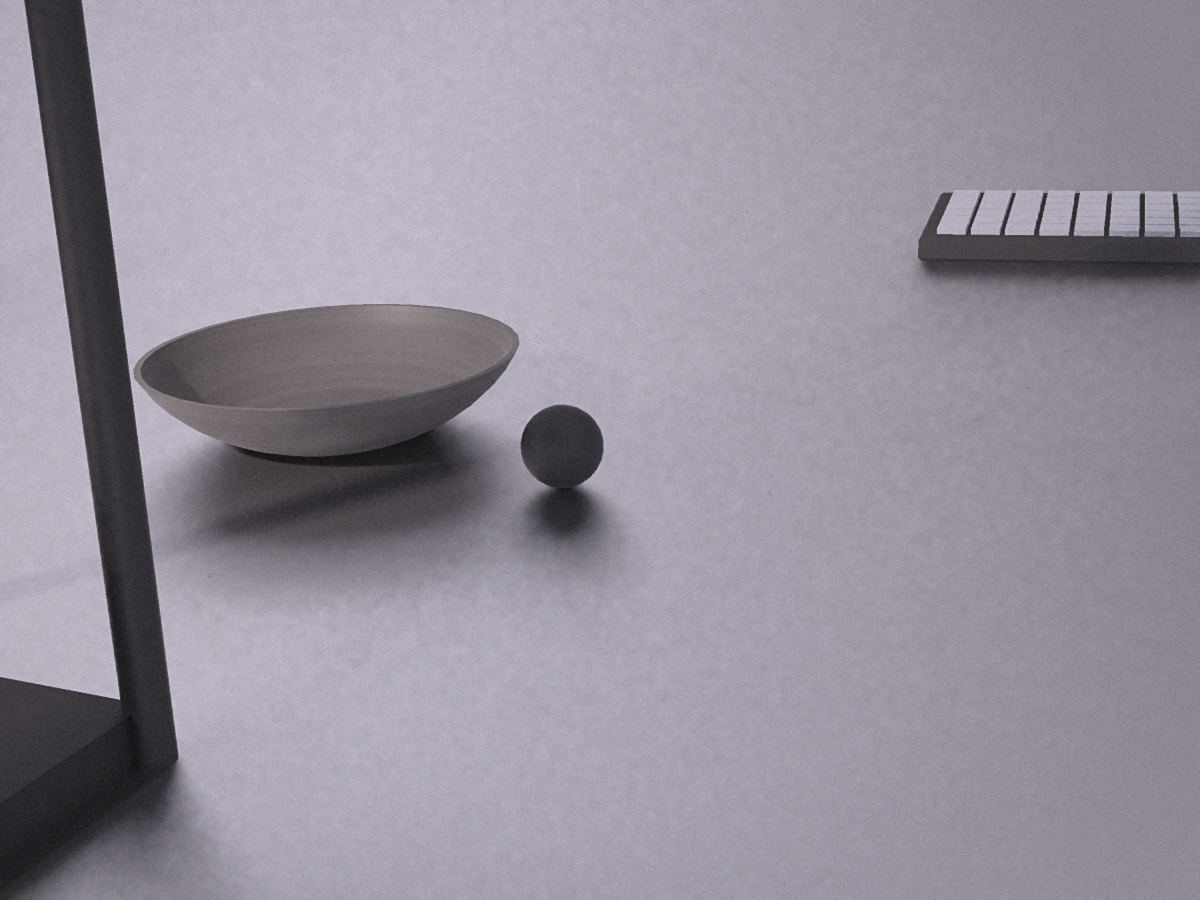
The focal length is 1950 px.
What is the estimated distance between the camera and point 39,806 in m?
0.524

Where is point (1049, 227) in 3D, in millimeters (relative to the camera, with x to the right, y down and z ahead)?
(254, -125, 1098)

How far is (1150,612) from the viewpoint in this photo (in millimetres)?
634

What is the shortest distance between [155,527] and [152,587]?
210 mm

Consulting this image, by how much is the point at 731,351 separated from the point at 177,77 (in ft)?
4.046

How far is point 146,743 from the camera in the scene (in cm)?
55.8

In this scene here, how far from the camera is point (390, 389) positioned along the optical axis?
0.899m

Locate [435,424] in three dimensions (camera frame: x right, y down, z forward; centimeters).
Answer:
(-6.9, -1.1, 81.8)

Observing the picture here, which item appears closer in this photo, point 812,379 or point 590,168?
point 812,379

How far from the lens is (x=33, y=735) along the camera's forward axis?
1.793 ft

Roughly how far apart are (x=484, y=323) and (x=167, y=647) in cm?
29.2

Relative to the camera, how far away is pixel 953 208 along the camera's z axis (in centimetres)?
115.9

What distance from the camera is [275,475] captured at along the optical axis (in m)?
0.804

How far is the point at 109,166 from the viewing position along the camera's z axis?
60.22 inches

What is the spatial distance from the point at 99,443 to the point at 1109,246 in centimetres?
69.8

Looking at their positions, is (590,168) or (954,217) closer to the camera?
(954,217)

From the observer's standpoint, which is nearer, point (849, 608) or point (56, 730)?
point (56, 730)
